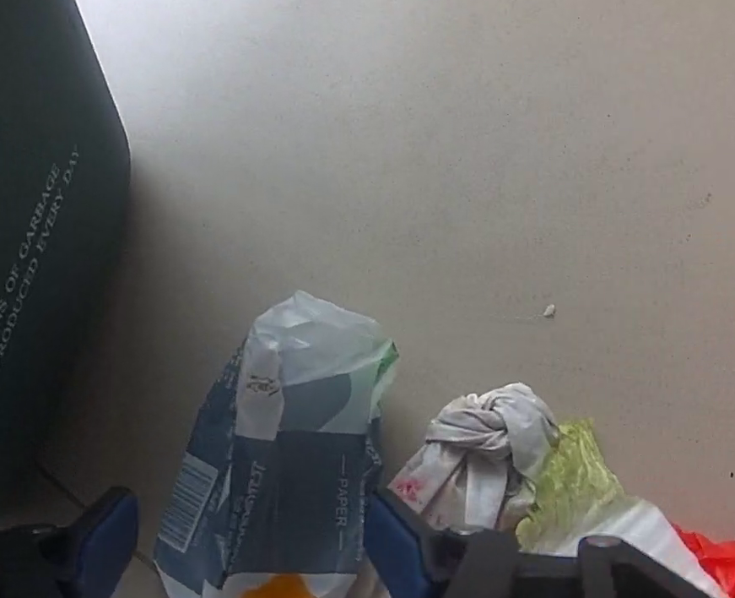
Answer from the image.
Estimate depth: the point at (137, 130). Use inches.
approx. 10.3in
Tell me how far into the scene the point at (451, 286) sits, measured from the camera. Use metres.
approx. 0.251m
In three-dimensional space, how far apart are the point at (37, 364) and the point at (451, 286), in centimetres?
approx. 16.2cm
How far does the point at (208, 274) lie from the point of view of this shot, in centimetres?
approx. 24.4cm
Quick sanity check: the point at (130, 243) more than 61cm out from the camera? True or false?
false
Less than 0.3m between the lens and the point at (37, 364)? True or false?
true
